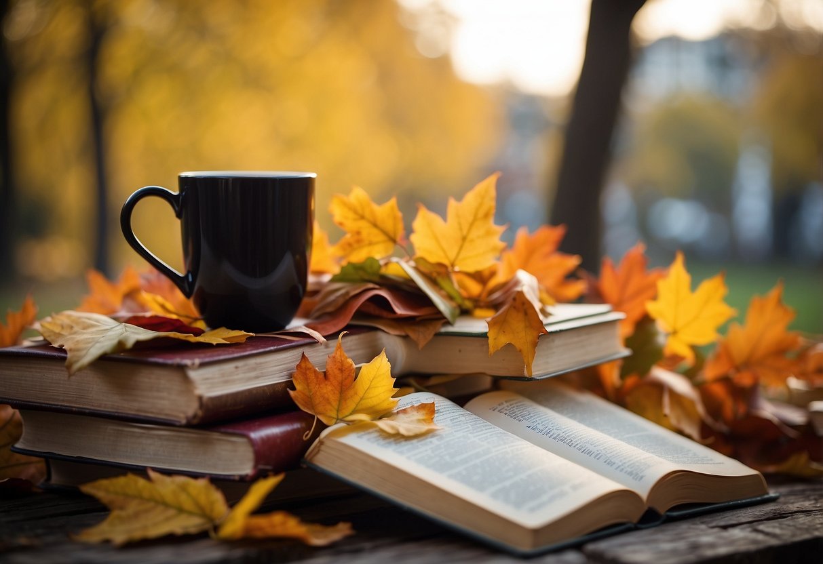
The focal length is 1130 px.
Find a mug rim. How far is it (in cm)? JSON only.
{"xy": [247, 173], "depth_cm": 69.9}
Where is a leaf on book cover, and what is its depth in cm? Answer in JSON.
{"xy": [114, 335], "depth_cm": 62.5}
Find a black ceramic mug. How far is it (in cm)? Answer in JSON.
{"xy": [239, 243], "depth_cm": 68.2}
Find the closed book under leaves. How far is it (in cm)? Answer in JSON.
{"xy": [173, 444], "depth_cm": 62.7}
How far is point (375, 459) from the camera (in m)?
0.60
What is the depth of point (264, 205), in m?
0.68
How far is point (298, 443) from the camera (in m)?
0.63
